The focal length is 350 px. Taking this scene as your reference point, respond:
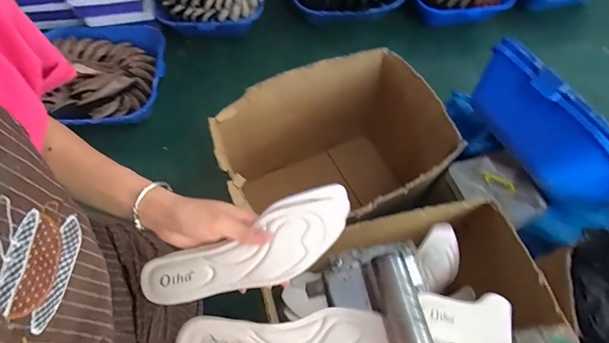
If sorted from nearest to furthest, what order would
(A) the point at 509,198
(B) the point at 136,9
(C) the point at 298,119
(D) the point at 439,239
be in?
(D) the point at 439,239 → (A) the point at 509,198 → (C) the point at 298,119 → (B) the point at 136,9

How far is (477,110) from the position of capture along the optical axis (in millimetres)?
1386

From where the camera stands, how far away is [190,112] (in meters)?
2.13

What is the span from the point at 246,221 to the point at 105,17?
1.71 metres

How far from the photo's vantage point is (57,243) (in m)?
0.26

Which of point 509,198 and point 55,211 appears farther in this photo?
point 509,198

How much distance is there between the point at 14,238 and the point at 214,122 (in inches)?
32.00

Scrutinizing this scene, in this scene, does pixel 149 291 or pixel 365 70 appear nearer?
pixel 149 291

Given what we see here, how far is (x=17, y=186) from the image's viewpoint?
23.3 centimetres

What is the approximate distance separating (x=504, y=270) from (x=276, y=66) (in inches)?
51.88

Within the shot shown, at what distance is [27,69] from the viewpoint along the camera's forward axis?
0.965 feet

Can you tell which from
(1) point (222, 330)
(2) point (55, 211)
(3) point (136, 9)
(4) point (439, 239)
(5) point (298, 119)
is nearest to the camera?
(2) point (55, 211)

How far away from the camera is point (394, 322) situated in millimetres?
376

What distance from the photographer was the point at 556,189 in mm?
1131

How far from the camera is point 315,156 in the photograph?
1553mm

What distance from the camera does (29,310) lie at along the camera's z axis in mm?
241

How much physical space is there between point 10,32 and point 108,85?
147.7cm

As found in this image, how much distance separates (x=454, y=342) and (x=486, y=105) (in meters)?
1.14

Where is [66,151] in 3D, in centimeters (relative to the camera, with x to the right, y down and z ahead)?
(-23.4, -2.0, 34.9)

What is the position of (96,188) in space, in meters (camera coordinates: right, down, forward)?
(-0.207, 0.017, 0.353)

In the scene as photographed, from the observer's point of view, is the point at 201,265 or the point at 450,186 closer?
the point at 201,265

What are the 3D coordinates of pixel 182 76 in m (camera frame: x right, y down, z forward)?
(-0.706, -0.547, 2.047)

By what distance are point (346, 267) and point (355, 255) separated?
18mm
